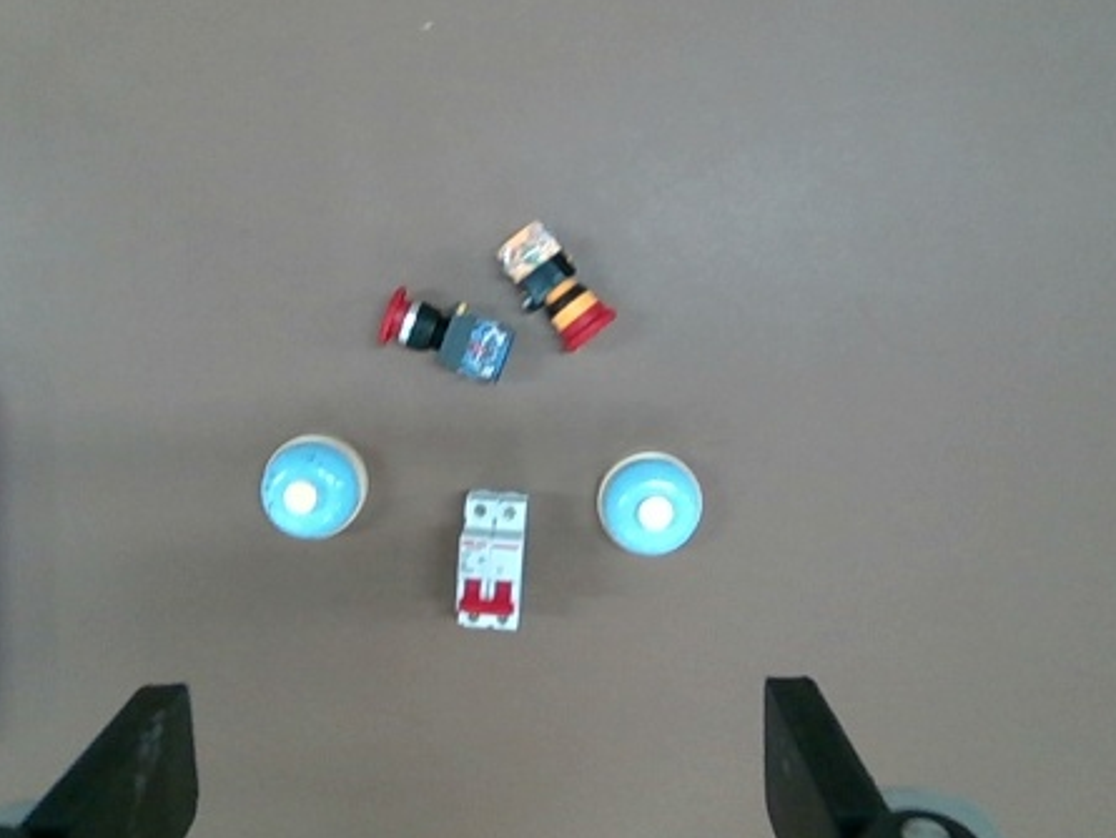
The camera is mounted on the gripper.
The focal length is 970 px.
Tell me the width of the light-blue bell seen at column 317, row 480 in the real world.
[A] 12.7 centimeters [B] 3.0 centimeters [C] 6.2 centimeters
[C]
